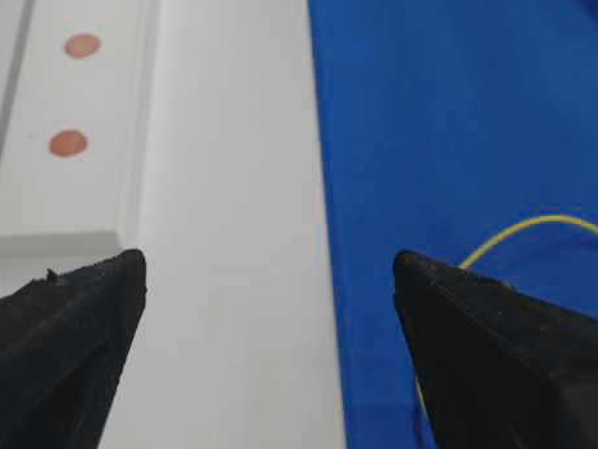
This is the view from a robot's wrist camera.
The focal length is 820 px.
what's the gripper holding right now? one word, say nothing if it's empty Nothing
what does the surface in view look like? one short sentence It's a plain white surface next to a blue one.
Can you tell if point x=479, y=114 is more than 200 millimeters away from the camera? yes
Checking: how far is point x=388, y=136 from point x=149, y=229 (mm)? approx. 124 millimeters
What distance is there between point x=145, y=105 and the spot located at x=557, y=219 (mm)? approx. 206 millimeters
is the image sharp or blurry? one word Blurry
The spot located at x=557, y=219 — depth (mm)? approx. 354 millimeters
